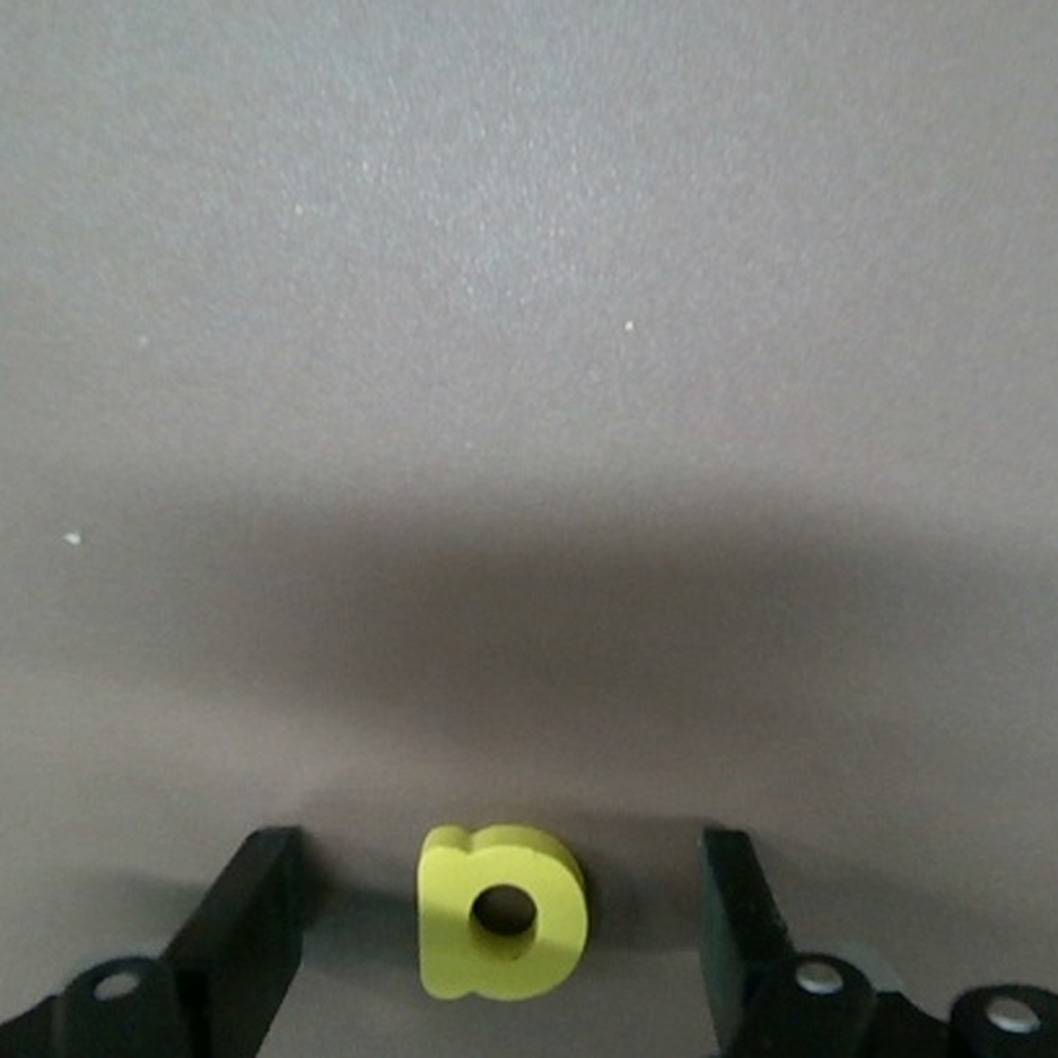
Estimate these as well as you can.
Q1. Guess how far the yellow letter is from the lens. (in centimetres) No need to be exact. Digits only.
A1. 15

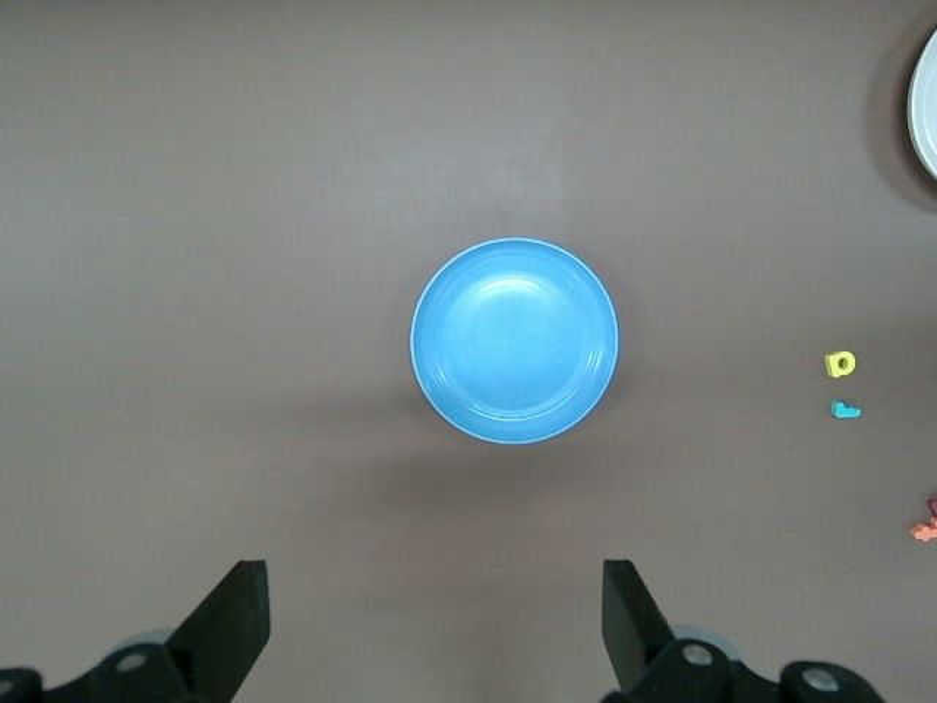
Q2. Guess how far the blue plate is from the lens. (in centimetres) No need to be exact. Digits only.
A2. 56

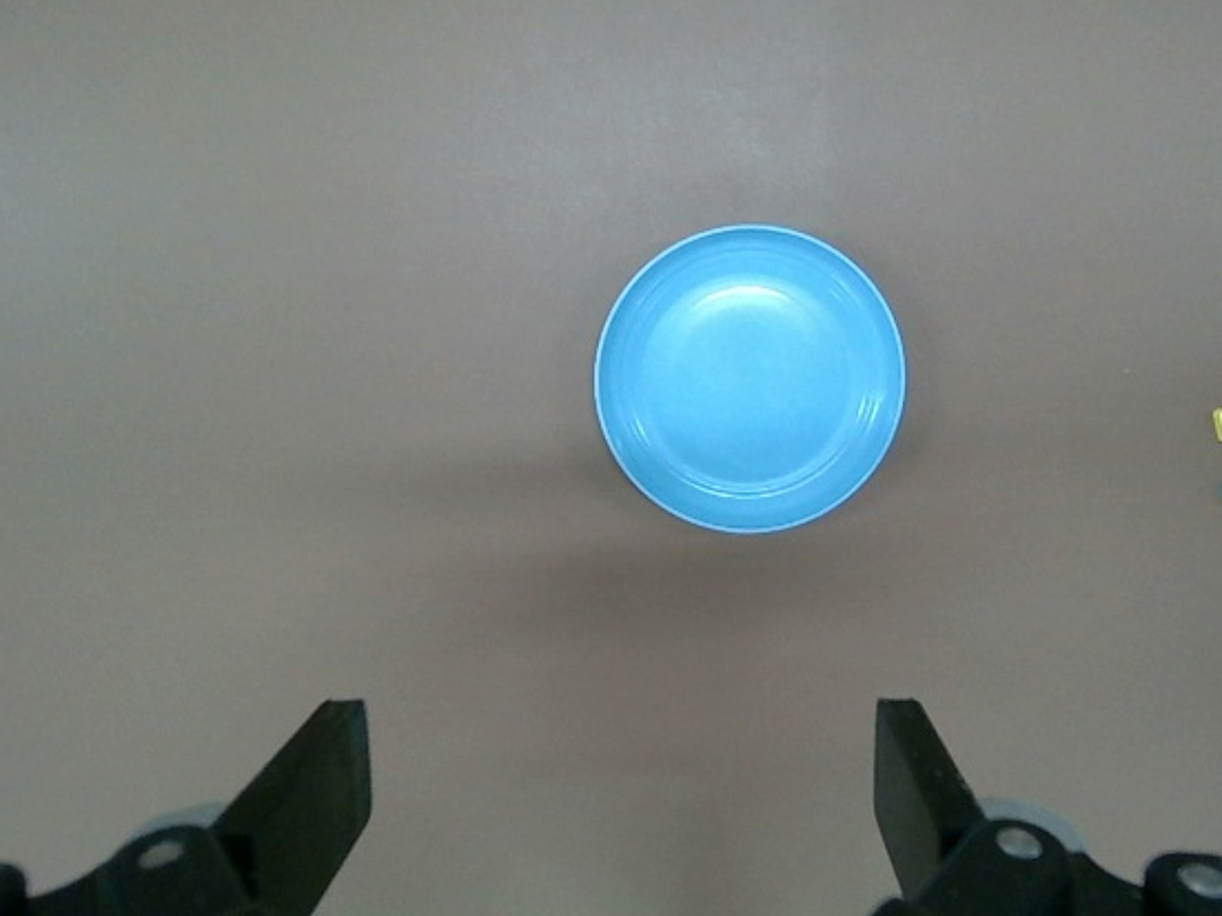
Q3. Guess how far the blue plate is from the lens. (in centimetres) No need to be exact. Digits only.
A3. 57

